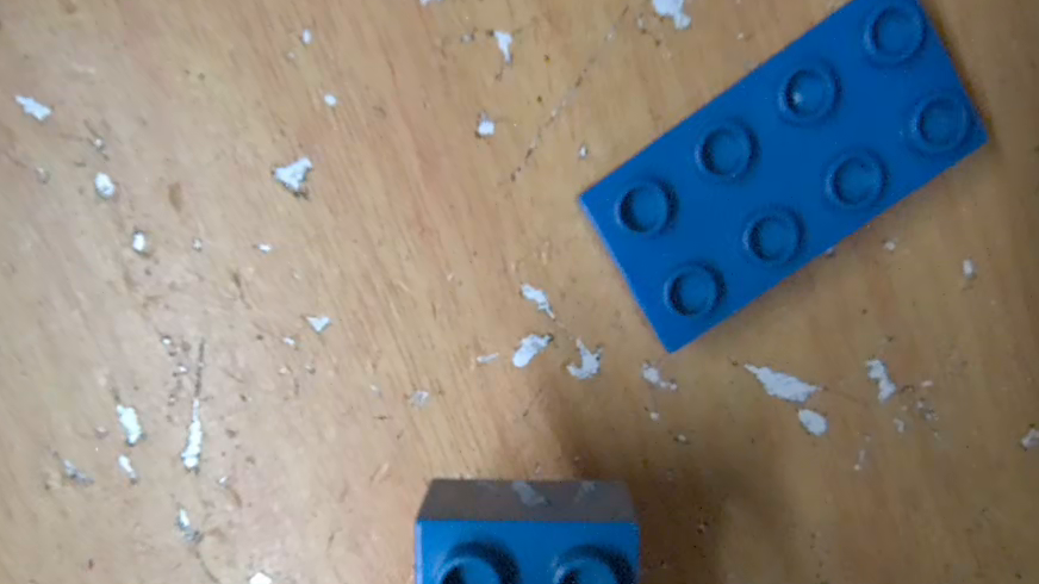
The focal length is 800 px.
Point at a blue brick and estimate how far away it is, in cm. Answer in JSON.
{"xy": [853, 116], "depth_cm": 13.9}
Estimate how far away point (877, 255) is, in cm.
15.0
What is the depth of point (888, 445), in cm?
15.7
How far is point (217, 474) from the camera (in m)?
0.165
